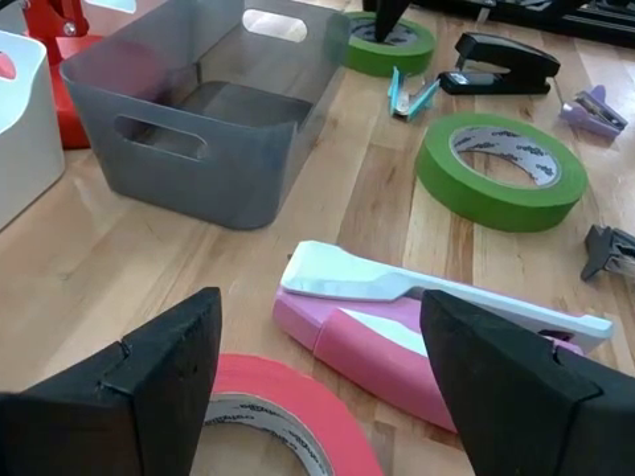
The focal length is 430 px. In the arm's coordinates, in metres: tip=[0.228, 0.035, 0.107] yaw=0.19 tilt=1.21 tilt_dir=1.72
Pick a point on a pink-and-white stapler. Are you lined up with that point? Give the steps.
Pink-and-white stapler: at (348, 296)
Spot straight below the gripper: below the picture
Offset right in the picture ~ 0.027 m
Offset up in the picture ~ 0.068 m
Picture right, in the arm's axes = (cos(yaw), sin(yaw)) = (cos(0.19), sin(0.19)) = (0.982, 0.189)
Picture up, in the arm's axes = (-sin(yaw), cos(yaw)) = (-0.189, 0.982)
Move = offset right * picture right + offset up * picture up = 0.027 * (0.982, 0.189) + 0.068 * (-0.189, 0.982) = (0.014, 0.072) m
Goal = tip + move = (0.228, 0.035) + (0.014, 0.072) = (0.242, 0.107) m
Distance to move = sqrt(0.014**2 + 0.072**2) = 0.073 m
Lined up (within 0.02 m)? 0.073 >= 0.02, so no
